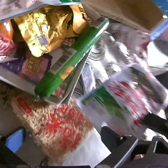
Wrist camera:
closest to lens, the spot at column 135, row 28 or the tan rice-cracker packet at column 60, row 128:
The tan rice-cracker packet at column 60, row 128
the gold foil packet at column 43, row 30 camera depth:
0.140 meters
line length the green corn stick at column 72, row 56 to the tan rice-cracker packet at column 60, row 128:
0.081 meters
